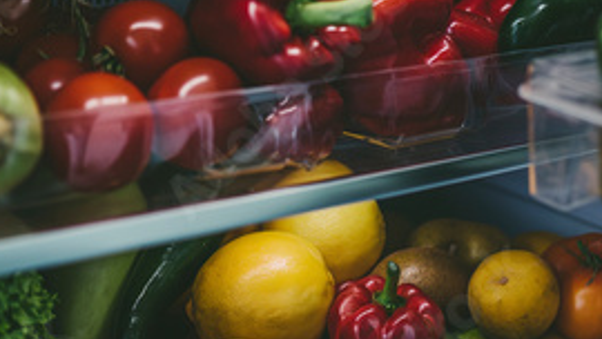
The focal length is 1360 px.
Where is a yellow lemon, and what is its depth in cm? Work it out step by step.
Position in the image: (342, 237)
Edge pixels: (266, 224), (382, 246)
Span in the image = sqrt((382 - 266)**2 + (246 - 224)**2) = 118 px
Actual span ~ 7.6 cm
Depth = focal length * actual span / span in the image = 1360 * 7.6 / 118 = 87.6 cm
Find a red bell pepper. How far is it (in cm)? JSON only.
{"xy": [275, 10], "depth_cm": 76.5}
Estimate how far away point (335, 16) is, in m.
0.760
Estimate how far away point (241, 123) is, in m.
0.726
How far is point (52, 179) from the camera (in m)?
0.674
